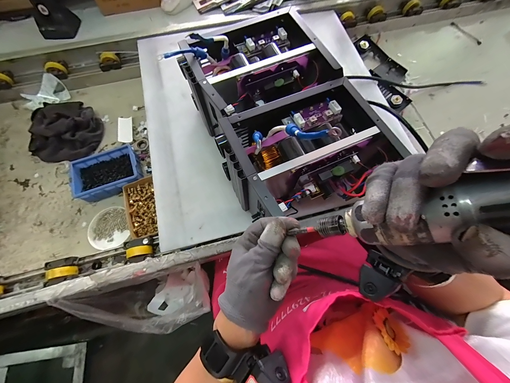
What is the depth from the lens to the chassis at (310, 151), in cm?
37.5
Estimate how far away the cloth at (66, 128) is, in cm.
57.1
